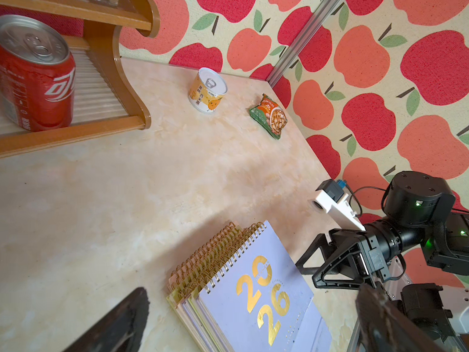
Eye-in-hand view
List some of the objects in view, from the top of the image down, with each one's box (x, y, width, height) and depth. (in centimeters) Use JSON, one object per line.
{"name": "yellow food can", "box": [189, 67, 38, 46], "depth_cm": 44.7}
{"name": "green snack bag", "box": [249, 94, 38, 46], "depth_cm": 62.2}

